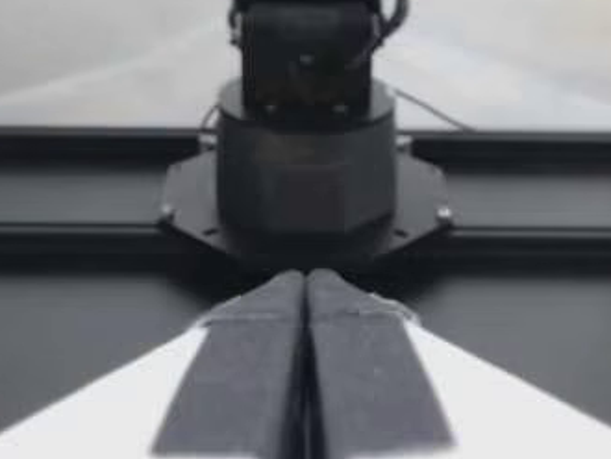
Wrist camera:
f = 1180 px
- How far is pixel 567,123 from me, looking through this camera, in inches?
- 42.4 inches
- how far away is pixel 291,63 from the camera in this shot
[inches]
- 29.2 inches
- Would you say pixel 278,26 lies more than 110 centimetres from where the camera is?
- nope
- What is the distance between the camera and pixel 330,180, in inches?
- 30.1 inches
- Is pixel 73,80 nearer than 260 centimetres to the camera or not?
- yep
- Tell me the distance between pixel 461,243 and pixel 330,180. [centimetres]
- 10.4 centimetres
